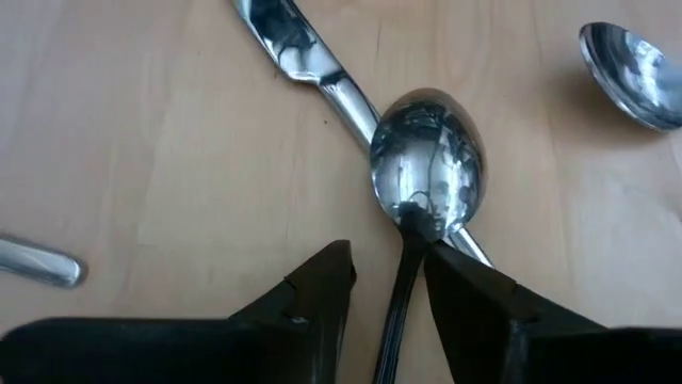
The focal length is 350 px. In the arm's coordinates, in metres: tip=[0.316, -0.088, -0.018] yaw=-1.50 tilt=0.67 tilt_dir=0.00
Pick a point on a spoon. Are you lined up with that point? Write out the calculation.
Spoon: pixel (426, 176)
Spot straight below the gripper: (376, 256)
Error right in the picture ≈ 0.012 m
Error up in the picture ≈ 0.019 m
Picture right, in the arm's axes = (cos(yaw), sin(yaw)) = (cos(-1.50), sin(-1.50)) = (0.071, -0.997)
Picture up, in the arm's axes = (-sin(yaw), cos(yaw)) = (0.997, 0.071)
Move = error right * picture right + error up * picture up = 0.012 * (0.071, -0.997) + 0.019 * (0.997, 0.071) = (0.020, -0.011) m
Goal = tip + move = (0.316, -0.088) + (0.020, -0.011) = (0.336, -0.099) m
Distance to move = sqrt(0.020^2 + (-0.011)^2) = 0.023 m
Lined up (within 0.02 m)? 0.023 >= 0.02, so no
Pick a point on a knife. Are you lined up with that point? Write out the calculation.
Knife: pixel (310, 64)
Spot straight below the gripper: (376, 256)
Error right in the picture ≈ -0.022 m
Error up in the picture ≈ 0.059 m
Picture right, in the arm's axes = (cos(yaw), sin(yaw)) = (cos(-1.50), sin(-1.50)) = (0.071, -0.997)
Picture up, in the arm's axes = (-sin(yaw), cos(yaw)) = (0.997, 0.071)
Move = error right * picture right + error up * picture up = -0.022 * (0.071, -0.997) + 0.059 * (0.997, 0.071) = (0.057, 0.026) m
Goal = tip + move = (0.316, -0.088) + (0.057, 0.026) = (0.373, -0.062) m
Distance to move = sqrt(0.057^2 + 0.026^2) = 0.063 m
Lined up (within 0.02 m)? 0.063 >= 0.02, so no
